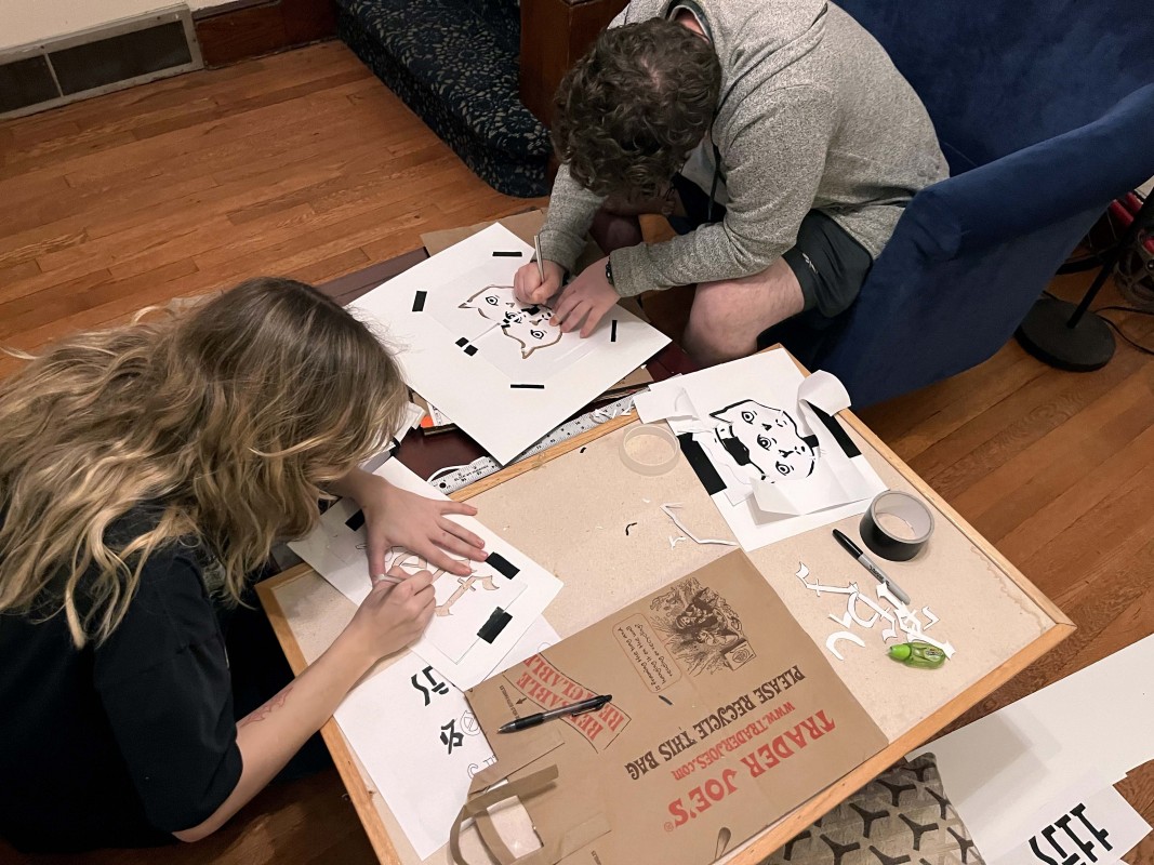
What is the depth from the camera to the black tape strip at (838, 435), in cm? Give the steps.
Edges: (813, 405), (852, 458)
True size across the line of sight ≈ 9.5 cm
Apparent size = √((852 - 813)² + (458 - 405)²) = 66 px
Focal length ≈ 830 px
Depth = focal length · true size / apparent size = 830 · 9.5 / 66 = 119.5 cm
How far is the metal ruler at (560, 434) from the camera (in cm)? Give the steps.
Edges: (434, 486), (633, 407)
True size across the line of sight ≈ 31.2 cm
Apparent size = √((633 - 434)² + (486 - 407)²) = 214 px
Depth = focal length · true size / apparent size = 830 · 31.2 / 214 = 121.0 cm
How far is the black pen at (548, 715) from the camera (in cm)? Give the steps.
Edges: (497, 731), (611, 699)
True size across the line of sight ≈ 12.7 cm
Apparent size = √((611 - 497)² + (731 - 699)²) = 118 px
Depth = focal length · true size / apparent size = 830 · 12.7 / 118 = 89.3 cm
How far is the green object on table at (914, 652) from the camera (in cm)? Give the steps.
Edges: (888, 650), (948, 658)
True size across the line of sight ≈ 7.0 cm
Apparent size = √((948 - 888)² + (658 - 650)²) = 61 px
Depth = focal length · true size / apparent size = 830 · 7.0 / 61 = 95.2 cm
